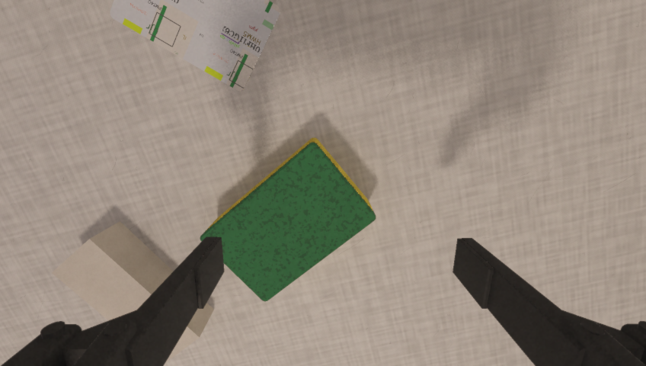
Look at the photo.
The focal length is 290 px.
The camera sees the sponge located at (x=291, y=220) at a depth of 17 cm.
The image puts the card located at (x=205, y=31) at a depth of 17 cm.
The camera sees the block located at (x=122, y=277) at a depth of 19 cm.
